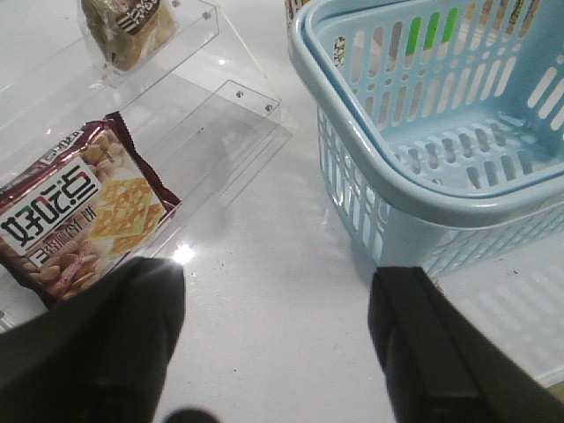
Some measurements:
Q: If I'm looking through this camera, how far away is the point at <170, 93>?
A: roughly 56.7 cm
Q: If I'm looking through this camera, how far away is the point at <535, 297>?
A: roughly 39.5 cm
Q: If I'm looking through this camera, how far away is the point at <537, 218>?
A: roughly 35.6 cm
Q: If I'm looking through this camera, how far away is the point at <197, 356>?
A: roughly 36.9 cm
Q: If I'm looking through this camera, how far away is the point at <448, 197>?
A: roughly 23.7 cm
Q: If I'm looking through this camera, how far away is the point at <438, 282>?
A: roughly 40.4 cm
